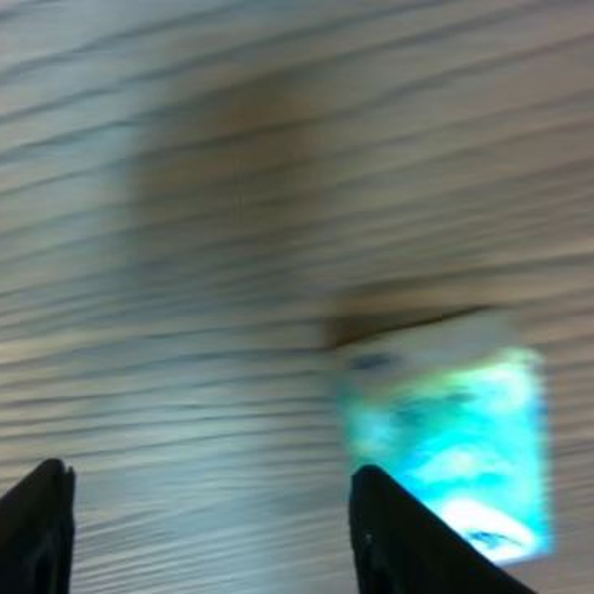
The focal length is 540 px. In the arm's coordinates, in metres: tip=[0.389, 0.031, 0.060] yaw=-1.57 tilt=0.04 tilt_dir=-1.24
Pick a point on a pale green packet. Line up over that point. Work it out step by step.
Pale green packet: pixel (438, 380)
Spot straight below the gripper: (219, 322)
Error right in the image ~ 0.058 m
Error up in the image ~ -0.008 m
Image right, in the arm's axes = (cos(yaw), sin(yaw)) = (cos(-1.57), sin(-1.57)) = (0.001, -1.000)
Image up, in the arm's axes = (-sin(yaw), cos(yaw)) = (1.000, 0.001)
Move = error right * image right + error up * image up = 0.058 * (0.001, -1.000) + (-0.008) * (1.000, 0.001) = (-0.008, -0.058) m
New position = tip + move = (0.389, 0.031) + (-0.008, -0.058) = (0.381, -0.027) m
Length of the move = sqrt((-0.008)**2 + (-0.058)**2) = 0.059 m
Already lined up (within 0.02 m)? 0.059 >= 0.02, so no
